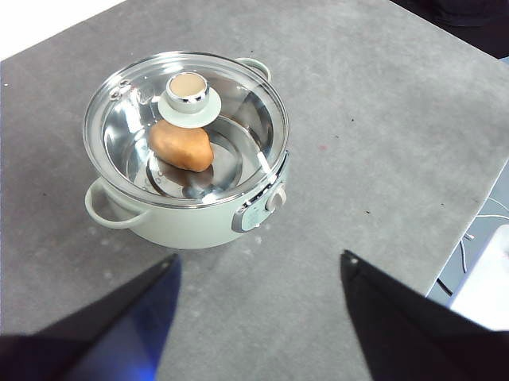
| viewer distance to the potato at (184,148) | 47 centimeters. |
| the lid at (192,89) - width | 24 centimeters. |
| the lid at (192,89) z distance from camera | 39 centimeters. |
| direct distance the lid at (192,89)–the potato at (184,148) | 11 centimeters. |
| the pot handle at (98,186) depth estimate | 40 centimeters. |
